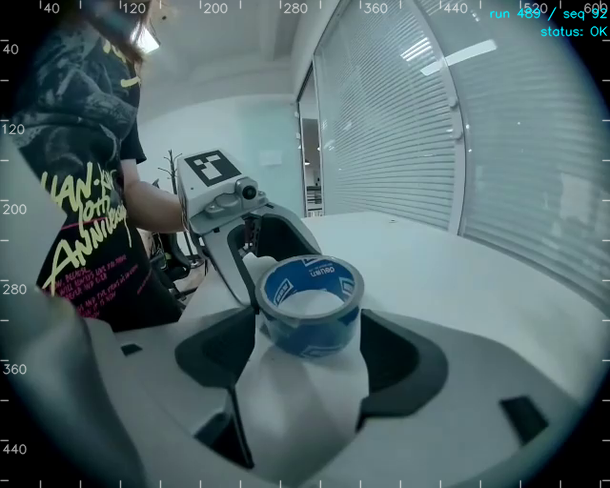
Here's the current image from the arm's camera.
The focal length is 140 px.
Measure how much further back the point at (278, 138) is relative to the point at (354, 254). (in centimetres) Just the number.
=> 146.7
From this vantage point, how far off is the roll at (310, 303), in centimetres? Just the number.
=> 14.2
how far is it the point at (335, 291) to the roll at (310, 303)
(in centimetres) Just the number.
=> 3.0
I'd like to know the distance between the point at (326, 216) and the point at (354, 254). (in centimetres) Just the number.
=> 35.6
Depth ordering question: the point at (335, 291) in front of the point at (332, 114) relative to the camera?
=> Yep
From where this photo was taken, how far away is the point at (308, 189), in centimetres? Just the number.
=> 208.7
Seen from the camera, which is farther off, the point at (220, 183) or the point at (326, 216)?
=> point at (326, 216)
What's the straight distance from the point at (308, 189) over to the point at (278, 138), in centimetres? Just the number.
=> 84.0
